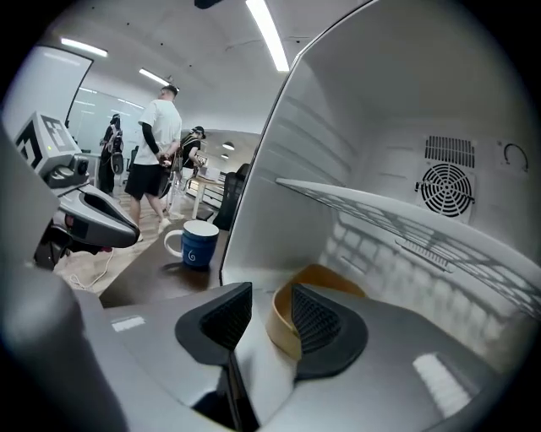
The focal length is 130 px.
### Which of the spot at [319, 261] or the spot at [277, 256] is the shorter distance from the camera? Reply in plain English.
Between the spot at [319, 261] and the spot at [277, 256], the one closer to the camera is the spot at [277, 256].

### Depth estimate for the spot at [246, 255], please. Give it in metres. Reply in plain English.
The range from the camera to the spot at [246, 255] is 0.206 metres.

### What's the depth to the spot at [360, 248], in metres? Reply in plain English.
From where the picture was taken, the spot at [360, 248] is about 0.209 metres away.

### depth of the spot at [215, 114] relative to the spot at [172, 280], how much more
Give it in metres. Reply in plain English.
The spot at [215, 114] is more remote from the camera than the spot at [172, 280] by 2.578 metres.

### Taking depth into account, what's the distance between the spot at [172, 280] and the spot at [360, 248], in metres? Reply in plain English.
The spot at [172, 280] and the spot at [360, 248] sit about 0.359 metres from each other.

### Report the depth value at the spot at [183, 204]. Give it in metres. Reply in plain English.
The distance between the lens and the spot at [183, 204] is 2.912 metres.

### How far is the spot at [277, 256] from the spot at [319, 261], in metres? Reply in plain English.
The real-world distance between the spot at [277, 256] and the spot at [319, 261] is approximately 0.114 metres.

